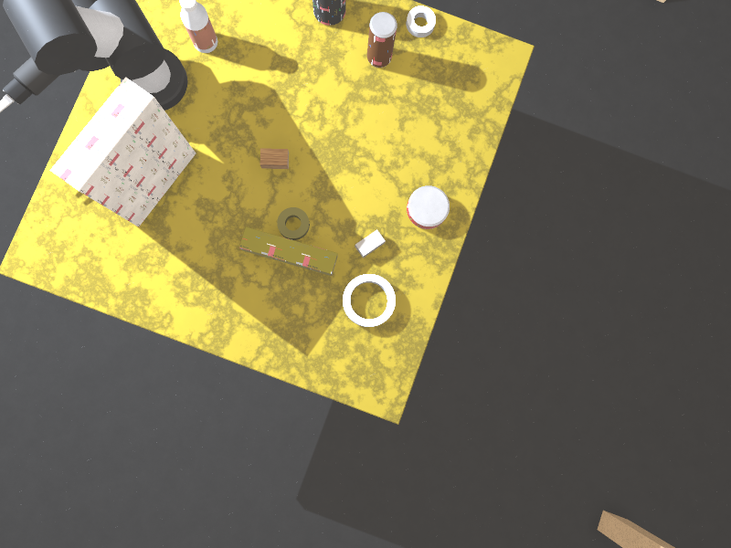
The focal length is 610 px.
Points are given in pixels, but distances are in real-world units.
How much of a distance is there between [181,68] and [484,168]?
0.660 metres

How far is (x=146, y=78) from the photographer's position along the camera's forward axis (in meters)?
1.179

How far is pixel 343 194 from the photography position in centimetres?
127.1

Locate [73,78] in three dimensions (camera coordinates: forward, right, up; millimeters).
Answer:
(2232, -1064, 715)

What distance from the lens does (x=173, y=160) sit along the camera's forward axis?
1.192 metres

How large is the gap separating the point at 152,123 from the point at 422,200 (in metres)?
0.529

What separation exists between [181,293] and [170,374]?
98.4 cm

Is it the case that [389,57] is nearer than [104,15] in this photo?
No

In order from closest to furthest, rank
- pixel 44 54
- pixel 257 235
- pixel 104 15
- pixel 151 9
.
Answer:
pixel 44 54, pixel 104 15, pixel 257 235, pixel 151 9

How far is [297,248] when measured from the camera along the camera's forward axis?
1.215m

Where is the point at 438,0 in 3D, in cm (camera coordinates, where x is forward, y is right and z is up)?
(232.5, 27.6, 103.9)

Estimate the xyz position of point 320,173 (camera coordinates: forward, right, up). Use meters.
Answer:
(1.275, -0.094, 0.210)

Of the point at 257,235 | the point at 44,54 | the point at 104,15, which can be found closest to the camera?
the point at 44,54

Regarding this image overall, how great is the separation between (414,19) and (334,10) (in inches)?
7.15

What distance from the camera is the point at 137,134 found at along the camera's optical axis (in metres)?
1.012

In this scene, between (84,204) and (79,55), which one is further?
(84,204)

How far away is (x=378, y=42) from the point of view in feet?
3.933

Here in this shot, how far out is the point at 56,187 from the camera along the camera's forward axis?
1.249 meters

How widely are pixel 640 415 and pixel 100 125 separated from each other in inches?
77.67

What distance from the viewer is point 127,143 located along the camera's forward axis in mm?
1002

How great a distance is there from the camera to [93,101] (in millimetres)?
1274

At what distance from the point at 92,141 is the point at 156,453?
141.1 cm
